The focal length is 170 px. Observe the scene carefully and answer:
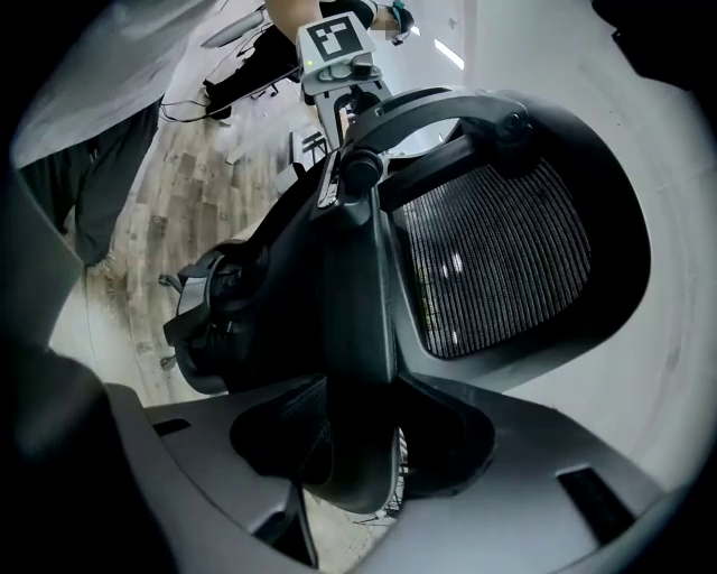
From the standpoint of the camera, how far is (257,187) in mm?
1410

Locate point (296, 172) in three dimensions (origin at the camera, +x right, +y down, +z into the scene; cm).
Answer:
(-66.6, -120.5, 152.5)

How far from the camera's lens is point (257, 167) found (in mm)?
1405

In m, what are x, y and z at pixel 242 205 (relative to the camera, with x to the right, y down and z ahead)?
(-1.036, -0.715, 1.242)

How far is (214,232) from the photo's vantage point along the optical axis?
99.0 centimetres

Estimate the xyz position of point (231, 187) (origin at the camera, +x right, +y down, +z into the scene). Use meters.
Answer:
(-1.106, -0.852, 1.131)

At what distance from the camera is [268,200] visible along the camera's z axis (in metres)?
1.54

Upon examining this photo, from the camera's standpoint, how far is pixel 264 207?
58.79 inches

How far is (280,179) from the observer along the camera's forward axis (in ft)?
5.21

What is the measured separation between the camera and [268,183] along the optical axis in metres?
1.56

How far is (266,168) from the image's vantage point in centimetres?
152.7

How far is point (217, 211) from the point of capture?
3.340ft

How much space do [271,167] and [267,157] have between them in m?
0.14
